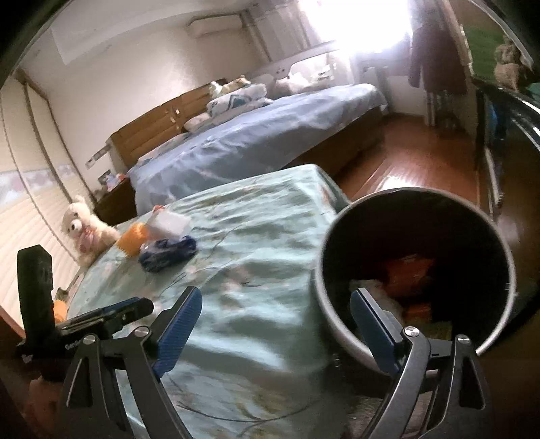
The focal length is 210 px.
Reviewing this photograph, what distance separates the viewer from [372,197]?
21.5cm

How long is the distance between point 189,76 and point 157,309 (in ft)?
10.114

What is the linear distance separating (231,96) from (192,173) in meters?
1.375

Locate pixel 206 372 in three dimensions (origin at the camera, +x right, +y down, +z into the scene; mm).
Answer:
(-64, 134, 157)

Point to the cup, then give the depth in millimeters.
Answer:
(133,240), 357 millimeters

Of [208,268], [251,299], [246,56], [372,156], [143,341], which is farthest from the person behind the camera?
[246,56]

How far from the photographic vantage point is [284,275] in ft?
0.725

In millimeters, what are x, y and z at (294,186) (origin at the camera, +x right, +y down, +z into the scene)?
(35, -76, 344)

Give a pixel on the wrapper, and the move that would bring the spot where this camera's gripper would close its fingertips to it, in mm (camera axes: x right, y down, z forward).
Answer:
[169,253], offset (-162, -3, 160)

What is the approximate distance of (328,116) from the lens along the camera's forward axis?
3.103ft

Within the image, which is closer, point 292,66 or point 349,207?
point 349,207

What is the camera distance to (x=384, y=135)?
1500 mm

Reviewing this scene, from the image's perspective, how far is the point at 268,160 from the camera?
79.6 centimetres

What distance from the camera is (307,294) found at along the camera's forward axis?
193 mm

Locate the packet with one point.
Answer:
(169, 223)

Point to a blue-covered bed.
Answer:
[257, 142]

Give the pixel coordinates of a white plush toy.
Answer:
(84, 226)

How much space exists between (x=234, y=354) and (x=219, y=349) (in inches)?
0.71

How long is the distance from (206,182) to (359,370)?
2.190 feet

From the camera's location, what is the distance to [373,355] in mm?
76

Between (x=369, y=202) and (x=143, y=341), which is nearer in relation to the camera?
(x=143, y=341)

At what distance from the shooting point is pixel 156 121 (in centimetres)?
199.7
